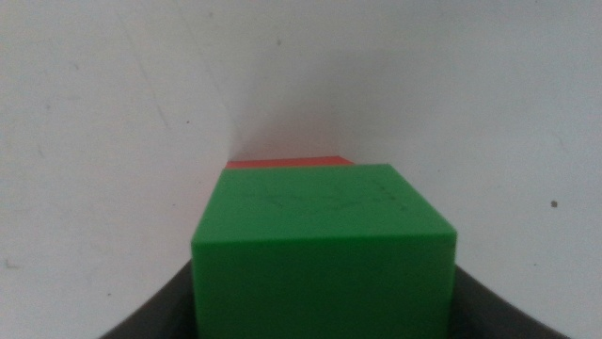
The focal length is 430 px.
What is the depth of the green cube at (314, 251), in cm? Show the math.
True span: about 5.8 cm
Endpoints: (192, 251), (455, 251)
Apparent span = 455 - 192 = 263 px
Depth = focal length * true span / apparent span = 430 * 5.8 / 263 = 9.5 cm
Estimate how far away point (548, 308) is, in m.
0.208
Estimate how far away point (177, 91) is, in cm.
17.4
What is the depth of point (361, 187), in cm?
13.4
